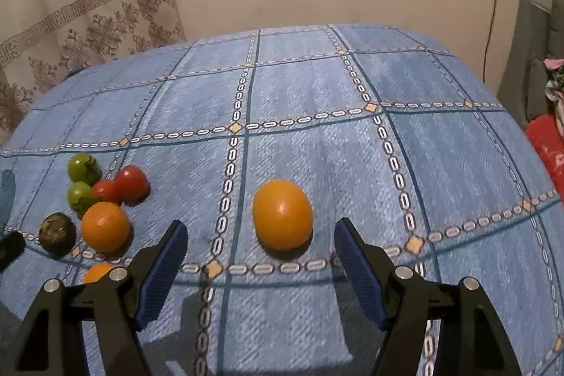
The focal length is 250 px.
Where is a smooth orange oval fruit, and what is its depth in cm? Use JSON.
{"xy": [282, 214], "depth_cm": 13.5}
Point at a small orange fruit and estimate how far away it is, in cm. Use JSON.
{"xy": [105, 223], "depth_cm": 14.7}
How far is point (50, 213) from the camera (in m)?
0.189
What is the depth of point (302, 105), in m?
0.239
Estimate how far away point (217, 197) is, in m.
0.184
